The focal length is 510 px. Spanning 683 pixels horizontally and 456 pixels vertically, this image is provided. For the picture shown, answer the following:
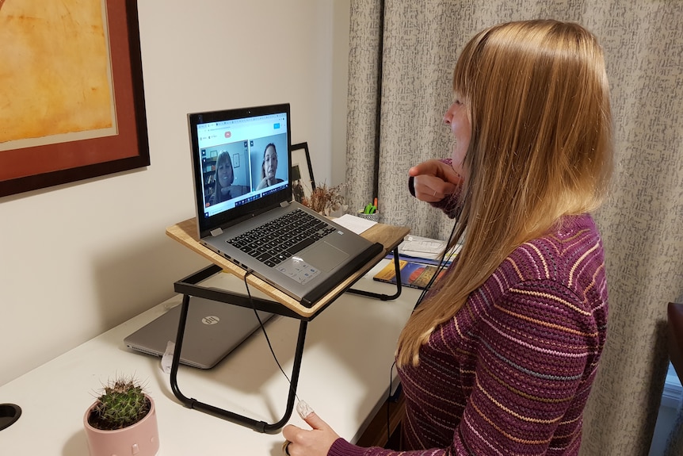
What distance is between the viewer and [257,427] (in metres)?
0.87

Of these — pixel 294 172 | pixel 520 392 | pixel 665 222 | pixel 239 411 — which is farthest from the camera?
pixel 294 172

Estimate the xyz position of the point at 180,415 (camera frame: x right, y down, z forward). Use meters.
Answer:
(-0.29, 0.34, 0.91)

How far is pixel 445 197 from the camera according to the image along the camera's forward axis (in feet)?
4.16

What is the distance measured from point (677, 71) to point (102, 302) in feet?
5.18

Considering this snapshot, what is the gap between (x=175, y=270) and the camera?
53.6 inches

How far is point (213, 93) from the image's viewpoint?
1.39m

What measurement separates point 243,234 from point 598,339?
0.63 meters

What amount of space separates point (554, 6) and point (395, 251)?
0.88m

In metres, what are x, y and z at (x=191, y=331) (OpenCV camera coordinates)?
(-0.33, 0.23, 1.13)

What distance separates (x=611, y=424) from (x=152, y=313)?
1417mm

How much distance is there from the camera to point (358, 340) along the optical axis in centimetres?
115

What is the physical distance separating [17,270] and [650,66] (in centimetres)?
162

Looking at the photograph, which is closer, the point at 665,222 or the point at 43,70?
the point at 43,70

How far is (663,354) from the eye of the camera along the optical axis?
150 centimetres

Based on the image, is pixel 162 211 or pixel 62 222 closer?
pixel 62 222

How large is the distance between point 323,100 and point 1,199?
123 centimetres

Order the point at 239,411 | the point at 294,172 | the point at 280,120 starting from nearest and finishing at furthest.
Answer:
the point at 239,411 < the point at 280,120 < the point at 294,172

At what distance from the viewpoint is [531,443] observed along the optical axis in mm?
651

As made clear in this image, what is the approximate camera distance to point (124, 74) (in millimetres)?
1116

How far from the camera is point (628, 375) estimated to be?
1.52 meters

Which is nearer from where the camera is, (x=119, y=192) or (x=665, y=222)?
(x=119, y=192)

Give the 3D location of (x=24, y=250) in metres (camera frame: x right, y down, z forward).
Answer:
(-0.62, 0.05, 0.99)
